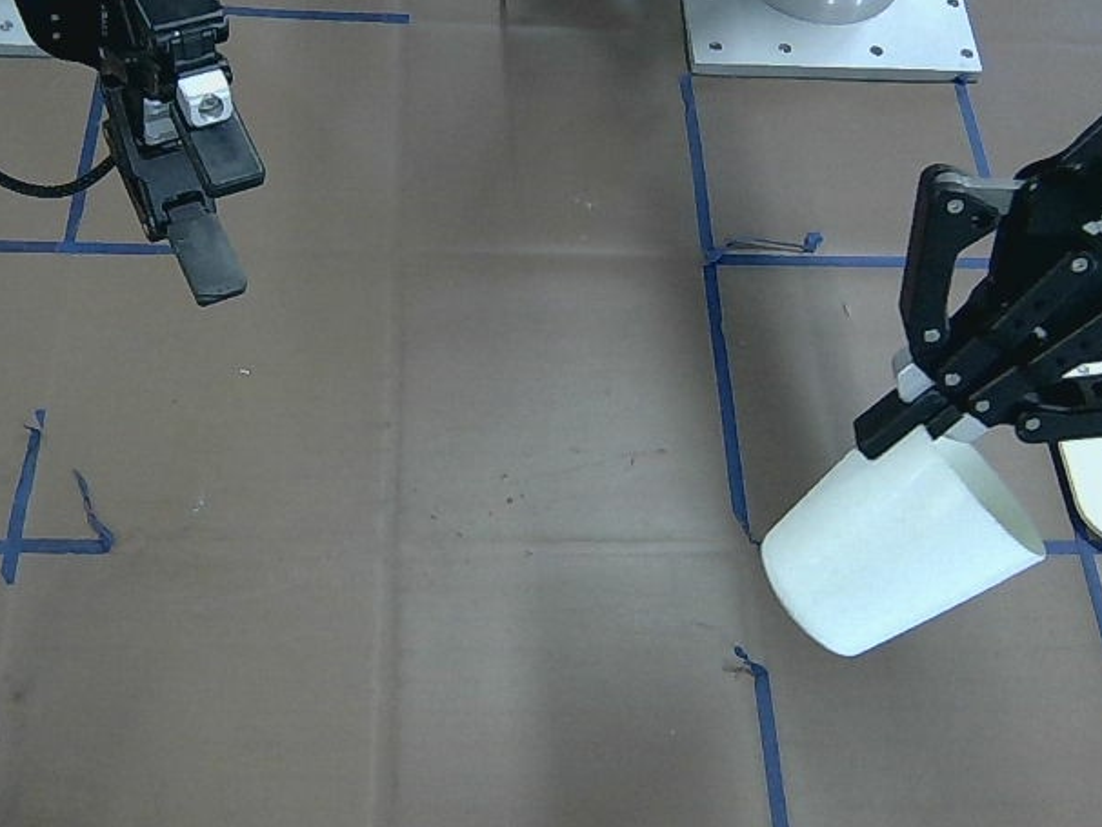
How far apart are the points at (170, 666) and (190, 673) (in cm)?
1.4
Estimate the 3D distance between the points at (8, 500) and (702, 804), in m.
0.498
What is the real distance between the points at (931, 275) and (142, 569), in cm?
58.0
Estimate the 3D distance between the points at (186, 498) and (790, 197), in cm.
52.6
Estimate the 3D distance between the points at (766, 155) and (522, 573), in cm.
41.7
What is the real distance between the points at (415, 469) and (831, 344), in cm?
32.8
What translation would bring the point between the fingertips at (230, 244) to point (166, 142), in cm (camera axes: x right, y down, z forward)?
-3.2, -4.4, 2.7
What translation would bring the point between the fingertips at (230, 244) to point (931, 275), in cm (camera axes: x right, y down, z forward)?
25.2, 1.6, -5.9
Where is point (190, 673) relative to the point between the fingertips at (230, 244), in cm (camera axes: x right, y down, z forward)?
-9.1, 24.4, 31.3
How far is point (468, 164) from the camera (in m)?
1.019
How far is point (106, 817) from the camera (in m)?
0.760
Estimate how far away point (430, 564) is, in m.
0.846
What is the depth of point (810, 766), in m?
0.798
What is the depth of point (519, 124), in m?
1.039
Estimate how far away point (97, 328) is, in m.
0.930
